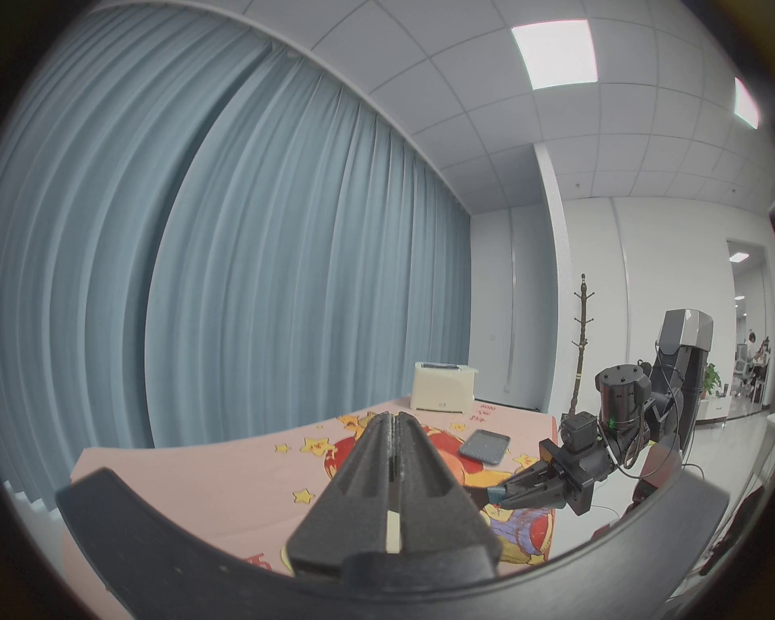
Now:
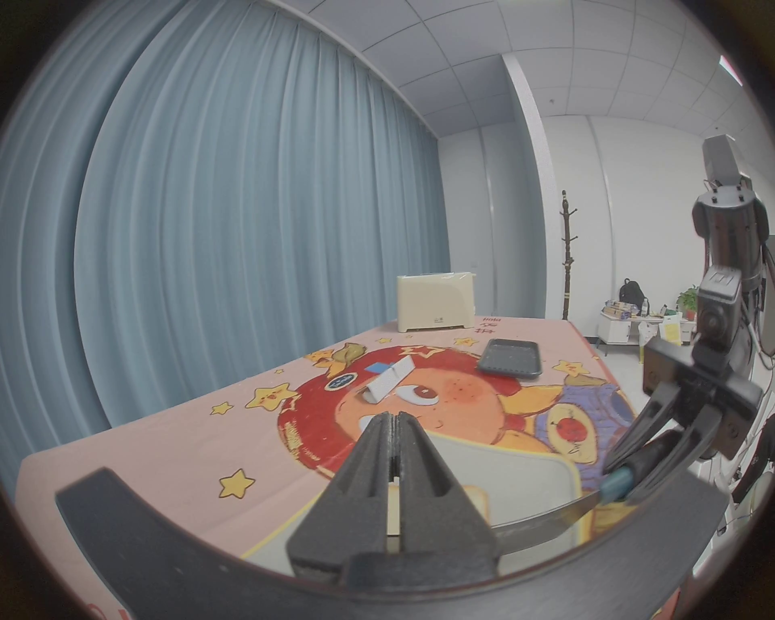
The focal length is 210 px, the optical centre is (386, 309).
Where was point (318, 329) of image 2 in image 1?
[341, 385]
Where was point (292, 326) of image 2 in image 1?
[320, 380]
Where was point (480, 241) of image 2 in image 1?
[500, 316]
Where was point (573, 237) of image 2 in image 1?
[589, 320]
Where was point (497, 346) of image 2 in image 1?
[480, 435]
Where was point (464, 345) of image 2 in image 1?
[456, 430]
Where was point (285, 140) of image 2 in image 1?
[340, 220]
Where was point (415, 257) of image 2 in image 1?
[437, 327]
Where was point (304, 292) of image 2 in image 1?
[335, 352]
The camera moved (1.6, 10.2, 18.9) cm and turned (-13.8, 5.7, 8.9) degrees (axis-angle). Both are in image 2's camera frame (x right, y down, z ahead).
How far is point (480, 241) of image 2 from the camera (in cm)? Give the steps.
Match in image 1: (500, 316)
Lens distortion: too large to triangulate
Estimated depth ~ 251.8 cm
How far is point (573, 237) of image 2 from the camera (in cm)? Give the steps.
Match in image 1: (589, 320)
Lens distortion: too large to triangulate
Estimated depth ~ 178.7 cm
